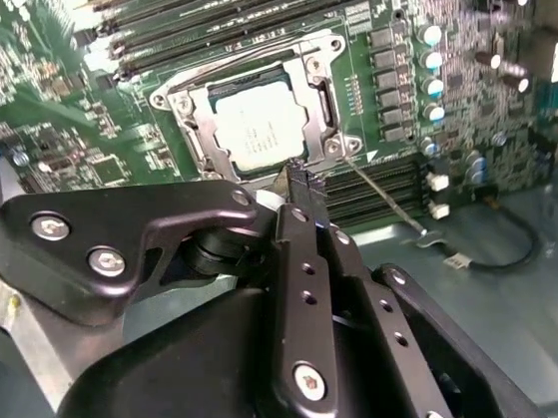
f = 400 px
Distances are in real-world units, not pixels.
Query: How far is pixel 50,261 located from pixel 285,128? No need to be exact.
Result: 6 inches
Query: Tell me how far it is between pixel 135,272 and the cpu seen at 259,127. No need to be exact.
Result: 6 inches
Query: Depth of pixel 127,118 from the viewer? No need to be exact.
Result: 8 inches
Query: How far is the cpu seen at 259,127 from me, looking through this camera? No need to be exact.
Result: 8 inches
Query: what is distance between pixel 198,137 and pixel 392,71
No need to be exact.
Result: 4 inches
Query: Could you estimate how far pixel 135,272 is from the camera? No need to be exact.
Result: 3 inches
